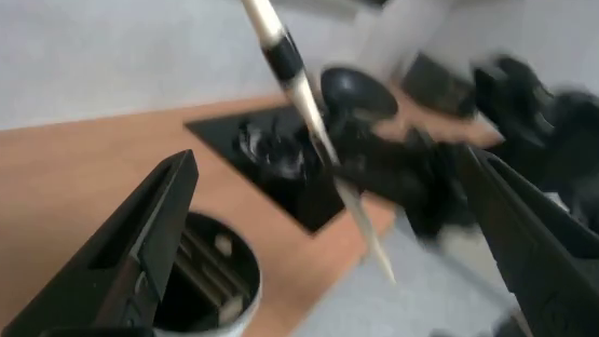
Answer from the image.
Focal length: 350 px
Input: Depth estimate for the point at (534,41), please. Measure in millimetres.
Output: Approximately 1642 millimetres.
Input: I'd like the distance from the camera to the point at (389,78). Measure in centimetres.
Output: Roughly 188.0 centimetres.
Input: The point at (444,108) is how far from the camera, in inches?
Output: About 63.1 inches from the camera.
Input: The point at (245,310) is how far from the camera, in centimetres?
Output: 28.0 centimetres, roughly.
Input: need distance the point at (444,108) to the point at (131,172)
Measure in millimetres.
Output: Estimated: 1408 millimetres.
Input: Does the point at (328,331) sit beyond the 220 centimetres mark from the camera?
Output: no
